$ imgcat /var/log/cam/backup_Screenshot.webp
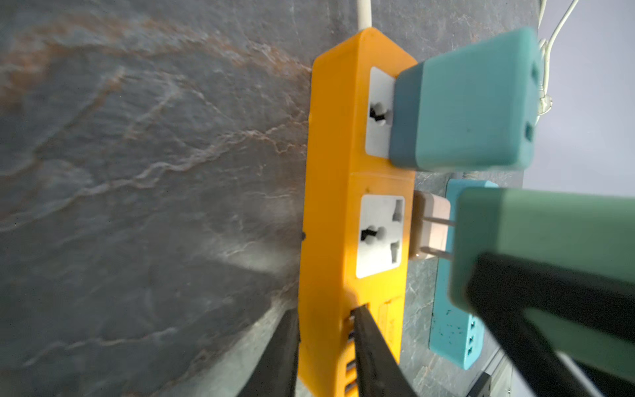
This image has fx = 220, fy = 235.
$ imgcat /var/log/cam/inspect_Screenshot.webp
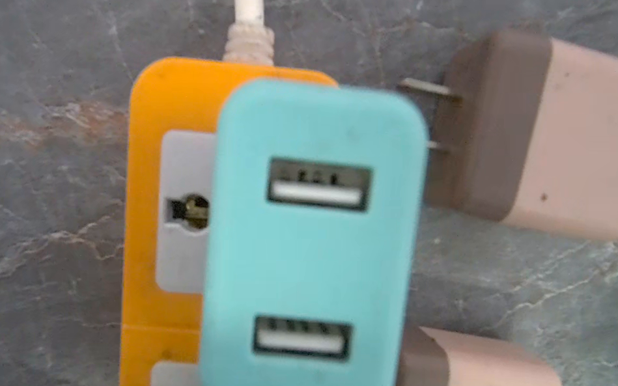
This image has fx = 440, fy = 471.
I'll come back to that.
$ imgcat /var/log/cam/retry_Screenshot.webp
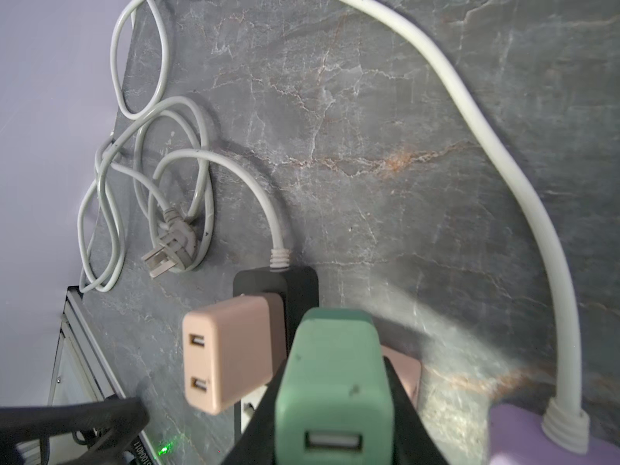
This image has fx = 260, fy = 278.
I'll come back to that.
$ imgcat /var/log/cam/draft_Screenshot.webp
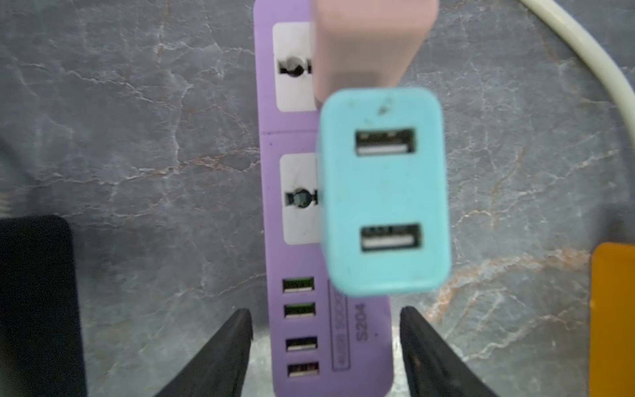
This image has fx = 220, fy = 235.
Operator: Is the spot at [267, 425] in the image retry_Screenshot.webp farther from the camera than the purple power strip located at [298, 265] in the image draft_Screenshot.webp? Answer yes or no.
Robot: No.
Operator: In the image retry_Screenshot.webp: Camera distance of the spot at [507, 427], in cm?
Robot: ~10.0 centimeters.
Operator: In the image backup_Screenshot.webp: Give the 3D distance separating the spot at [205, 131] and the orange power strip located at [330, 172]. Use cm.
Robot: ~5.1 centimeters.
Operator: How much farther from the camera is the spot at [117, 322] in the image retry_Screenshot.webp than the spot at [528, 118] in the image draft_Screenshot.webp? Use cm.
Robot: 24.8 centimeters.
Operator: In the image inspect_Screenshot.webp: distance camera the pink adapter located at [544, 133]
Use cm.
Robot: ~10.9 centimeters.
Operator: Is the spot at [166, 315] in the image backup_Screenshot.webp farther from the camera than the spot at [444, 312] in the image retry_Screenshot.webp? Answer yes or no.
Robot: No.
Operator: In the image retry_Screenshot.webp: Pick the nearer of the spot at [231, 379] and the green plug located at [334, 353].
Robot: The green plug located at [334, 353].
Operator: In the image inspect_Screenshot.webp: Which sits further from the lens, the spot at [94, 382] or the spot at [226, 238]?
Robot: The spot at [94, 382].
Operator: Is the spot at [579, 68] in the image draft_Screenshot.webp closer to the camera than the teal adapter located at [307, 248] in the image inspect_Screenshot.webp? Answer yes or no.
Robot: No.
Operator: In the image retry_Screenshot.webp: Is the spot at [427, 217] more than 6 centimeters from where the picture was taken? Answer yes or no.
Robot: Yes.
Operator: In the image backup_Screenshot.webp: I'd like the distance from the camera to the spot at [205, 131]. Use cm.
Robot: ~8.3 centimeters.
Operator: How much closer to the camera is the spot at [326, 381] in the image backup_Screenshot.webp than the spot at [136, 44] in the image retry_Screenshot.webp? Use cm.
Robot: 26.0 centimeters.
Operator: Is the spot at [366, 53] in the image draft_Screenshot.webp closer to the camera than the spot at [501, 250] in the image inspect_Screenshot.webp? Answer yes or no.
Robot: Yes.
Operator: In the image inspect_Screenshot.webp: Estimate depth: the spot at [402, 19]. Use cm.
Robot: ~13.2 centimeters.
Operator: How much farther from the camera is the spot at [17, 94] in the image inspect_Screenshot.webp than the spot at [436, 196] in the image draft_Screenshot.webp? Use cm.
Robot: 7.3 centimeters.
